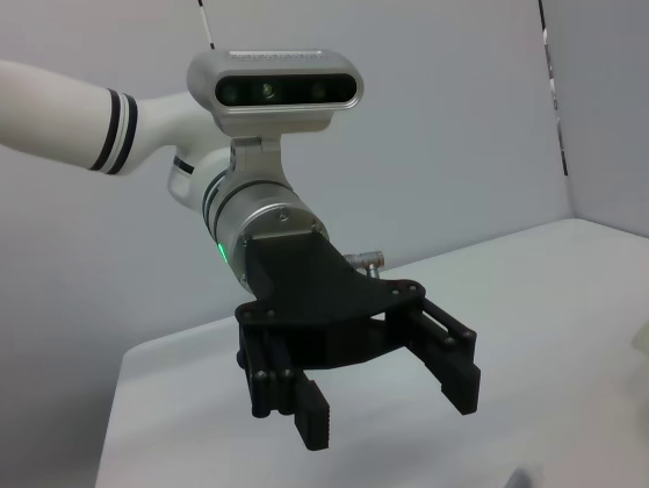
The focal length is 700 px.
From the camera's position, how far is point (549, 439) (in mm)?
461

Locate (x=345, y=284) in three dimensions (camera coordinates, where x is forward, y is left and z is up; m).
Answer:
(0.322, -0.010, -0.018)

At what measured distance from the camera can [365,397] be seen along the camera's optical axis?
58.0cm

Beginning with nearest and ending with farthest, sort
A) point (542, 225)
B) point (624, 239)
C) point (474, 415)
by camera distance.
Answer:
point (474, 415) < point (624, 239) < point (542, 225)

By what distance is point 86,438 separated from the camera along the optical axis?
0.892 meters

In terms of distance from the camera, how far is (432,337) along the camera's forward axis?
0.302 m

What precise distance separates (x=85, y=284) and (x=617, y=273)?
599 mm

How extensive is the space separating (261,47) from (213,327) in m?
0.337

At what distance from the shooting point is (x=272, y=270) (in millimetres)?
337

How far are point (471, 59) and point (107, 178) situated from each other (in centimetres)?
46.3

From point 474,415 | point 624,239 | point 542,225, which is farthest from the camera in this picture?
point 542,225

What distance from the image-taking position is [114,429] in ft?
2.098

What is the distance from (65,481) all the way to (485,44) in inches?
29.73

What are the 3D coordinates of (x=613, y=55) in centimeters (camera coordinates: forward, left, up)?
(75.6, -31.3, 20.4)

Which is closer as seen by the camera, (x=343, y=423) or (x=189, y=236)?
(x=343, y=423)

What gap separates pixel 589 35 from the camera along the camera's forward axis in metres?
0.790

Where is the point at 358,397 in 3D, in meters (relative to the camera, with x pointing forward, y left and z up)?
(0.583, -0.028, -0.128)

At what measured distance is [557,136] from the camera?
2.988 feet

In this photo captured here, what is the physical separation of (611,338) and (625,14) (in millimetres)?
351

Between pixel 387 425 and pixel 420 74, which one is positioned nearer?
pixel 387 425

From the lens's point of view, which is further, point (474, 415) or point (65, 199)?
point (65, 199)

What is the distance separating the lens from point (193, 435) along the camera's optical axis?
1.940ft

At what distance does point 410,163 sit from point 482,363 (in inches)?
14.21
